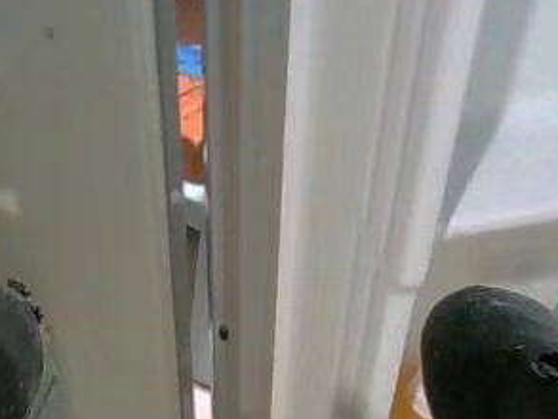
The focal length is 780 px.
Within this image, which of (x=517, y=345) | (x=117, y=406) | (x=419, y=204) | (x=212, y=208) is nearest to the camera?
(x=517, y=345)

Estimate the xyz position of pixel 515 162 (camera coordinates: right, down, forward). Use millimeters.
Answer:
(102, -19, 359)

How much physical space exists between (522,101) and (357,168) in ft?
0.36

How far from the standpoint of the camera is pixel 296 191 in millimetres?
358

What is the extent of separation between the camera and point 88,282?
42.4 cm

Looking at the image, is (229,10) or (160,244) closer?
(229,10)

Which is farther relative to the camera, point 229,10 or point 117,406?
point 117,406

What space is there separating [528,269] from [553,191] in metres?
0.11

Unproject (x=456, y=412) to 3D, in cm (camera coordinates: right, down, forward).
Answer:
(2.1, 2.5, 9.6)

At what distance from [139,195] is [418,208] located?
0.15 meters

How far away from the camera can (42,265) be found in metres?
0.42

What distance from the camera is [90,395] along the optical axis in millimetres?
483

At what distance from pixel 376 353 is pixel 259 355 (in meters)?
0.10

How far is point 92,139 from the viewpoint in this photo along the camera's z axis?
0.36 m

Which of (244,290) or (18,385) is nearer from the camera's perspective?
(18,385)

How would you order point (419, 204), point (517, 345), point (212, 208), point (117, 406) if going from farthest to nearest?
1. point (117, 406)
2. point (212, 208)
3. point (419, 204)
4. point (517, 345)

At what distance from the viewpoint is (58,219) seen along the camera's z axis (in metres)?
0.40

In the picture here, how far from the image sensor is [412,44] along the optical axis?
0.852 ft

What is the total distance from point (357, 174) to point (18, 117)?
0.17 meters

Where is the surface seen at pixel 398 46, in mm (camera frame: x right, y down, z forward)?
(38, -52, 266)

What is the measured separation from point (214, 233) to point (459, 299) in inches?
11.16

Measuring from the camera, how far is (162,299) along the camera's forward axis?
0.42 metres

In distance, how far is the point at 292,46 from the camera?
31.5cm
